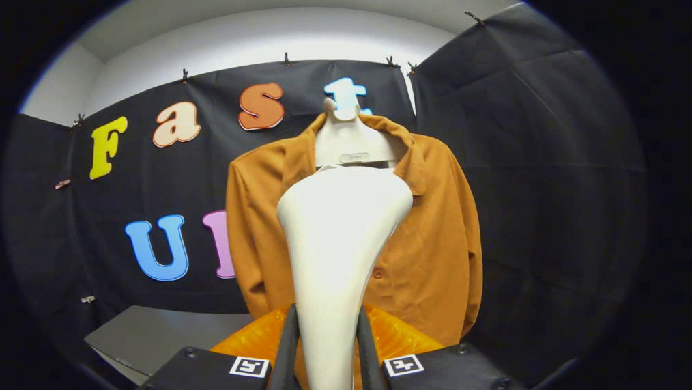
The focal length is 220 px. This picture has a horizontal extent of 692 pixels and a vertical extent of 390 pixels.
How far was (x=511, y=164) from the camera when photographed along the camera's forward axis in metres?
0.628

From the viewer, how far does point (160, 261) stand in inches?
26.21

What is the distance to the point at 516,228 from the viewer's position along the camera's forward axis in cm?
61.4

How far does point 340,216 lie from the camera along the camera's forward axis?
5.46 inches

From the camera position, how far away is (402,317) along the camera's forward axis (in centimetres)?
32.0

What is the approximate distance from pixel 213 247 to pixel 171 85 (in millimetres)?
927

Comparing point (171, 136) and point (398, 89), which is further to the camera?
point (398, 89)

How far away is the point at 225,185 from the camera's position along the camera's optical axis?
2.600 feet

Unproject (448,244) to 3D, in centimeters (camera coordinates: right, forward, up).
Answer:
(18.2, 35.5, -9.5)

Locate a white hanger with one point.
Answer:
(350, 139)

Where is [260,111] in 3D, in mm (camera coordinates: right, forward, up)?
(-356, 845, 416)

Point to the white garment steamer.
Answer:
(336, 254)

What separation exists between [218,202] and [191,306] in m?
0.567

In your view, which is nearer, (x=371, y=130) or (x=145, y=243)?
(x=371, y=130)

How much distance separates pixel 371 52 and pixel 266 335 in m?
1.460

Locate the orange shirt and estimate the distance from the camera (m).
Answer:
[433, 240], 0.351 m

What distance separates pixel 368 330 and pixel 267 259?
0.249 m

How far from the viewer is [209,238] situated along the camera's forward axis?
75.8cm

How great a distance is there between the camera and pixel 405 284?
332 millimetres
